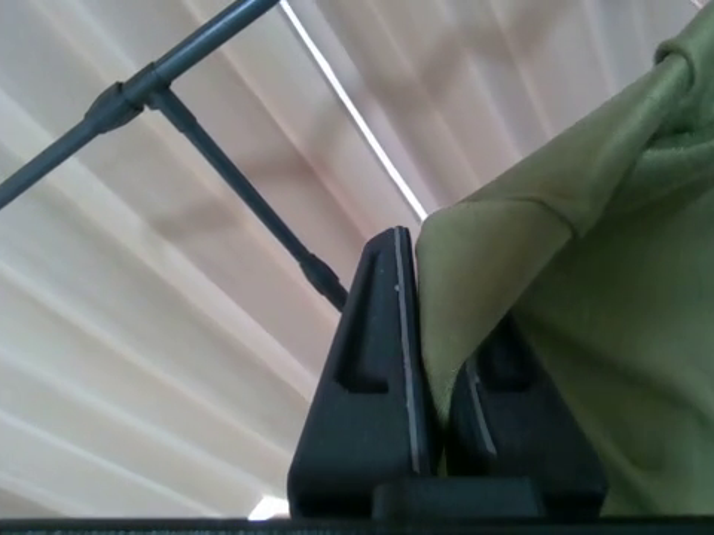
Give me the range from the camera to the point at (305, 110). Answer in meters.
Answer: Its depth is about 0.771 m.
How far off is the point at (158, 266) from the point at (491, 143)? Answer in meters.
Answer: Somewhere around 0.627 m.
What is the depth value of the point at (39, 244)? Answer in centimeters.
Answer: I'd estimate 84.3 cm.
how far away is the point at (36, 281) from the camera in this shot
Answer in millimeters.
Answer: That's 883 mm.
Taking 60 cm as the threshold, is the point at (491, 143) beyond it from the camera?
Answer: yes
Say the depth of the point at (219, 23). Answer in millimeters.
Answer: Estimated at 436 mm.
